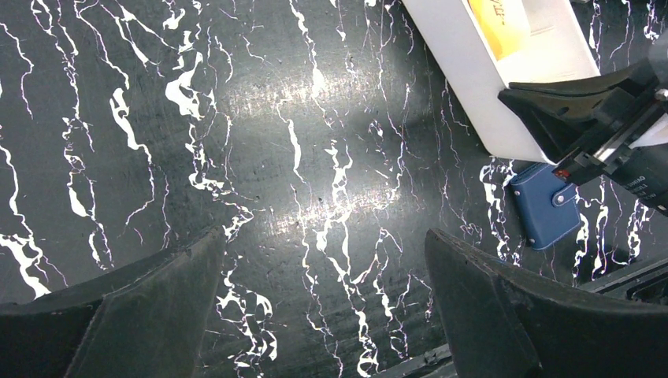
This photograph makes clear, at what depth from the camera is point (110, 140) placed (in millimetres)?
292

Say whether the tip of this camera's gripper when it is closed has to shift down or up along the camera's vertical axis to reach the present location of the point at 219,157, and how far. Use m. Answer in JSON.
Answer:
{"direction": "up", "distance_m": 0.051}

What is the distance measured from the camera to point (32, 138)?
0.903ft

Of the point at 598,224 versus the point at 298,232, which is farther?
the point at 598,224

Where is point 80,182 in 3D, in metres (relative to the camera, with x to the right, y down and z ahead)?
(-0.213, -0.009, 0.290)

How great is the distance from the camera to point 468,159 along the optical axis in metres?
0.403

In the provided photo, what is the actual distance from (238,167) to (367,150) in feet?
0.442

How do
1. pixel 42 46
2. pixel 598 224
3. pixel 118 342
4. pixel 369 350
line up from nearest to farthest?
pixel 118 342 < pixel 42 46 < pixel 369 350 < pixel 598 224

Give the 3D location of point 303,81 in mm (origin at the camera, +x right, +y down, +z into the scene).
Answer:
(-24, -108, 333)

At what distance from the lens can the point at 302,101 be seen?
1.100ft

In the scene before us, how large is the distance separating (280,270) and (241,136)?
142mm

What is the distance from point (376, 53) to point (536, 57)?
0.177 metres

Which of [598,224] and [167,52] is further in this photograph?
[598,224]

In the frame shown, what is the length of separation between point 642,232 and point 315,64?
561 millimetres

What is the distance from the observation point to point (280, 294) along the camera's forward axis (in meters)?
0.360

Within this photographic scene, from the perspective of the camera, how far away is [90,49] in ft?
0.911

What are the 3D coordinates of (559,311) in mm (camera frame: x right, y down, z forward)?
(43, 22, 63)

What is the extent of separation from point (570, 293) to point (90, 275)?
0.356 metres

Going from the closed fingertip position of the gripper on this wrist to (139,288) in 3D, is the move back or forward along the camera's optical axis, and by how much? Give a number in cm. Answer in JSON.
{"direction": "back", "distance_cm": 6.6}

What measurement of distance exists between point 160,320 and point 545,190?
1.520 feet

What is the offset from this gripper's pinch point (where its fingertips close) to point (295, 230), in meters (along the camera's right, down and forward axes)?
(-0.032, 0.022, 0.204)

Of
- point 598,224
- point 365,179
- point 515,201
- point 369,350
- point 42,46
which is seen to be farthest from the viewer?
point 598,224

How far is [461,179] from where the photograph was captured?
1.326 ft

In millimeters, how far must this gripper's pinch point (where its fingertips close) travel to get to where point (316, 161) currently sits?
206

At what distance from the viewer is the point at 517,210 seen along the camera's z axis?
0.437 metres

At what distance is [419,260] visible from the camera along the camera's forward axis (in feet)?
1.326

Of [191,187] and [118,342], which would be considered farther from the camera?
[191,187]
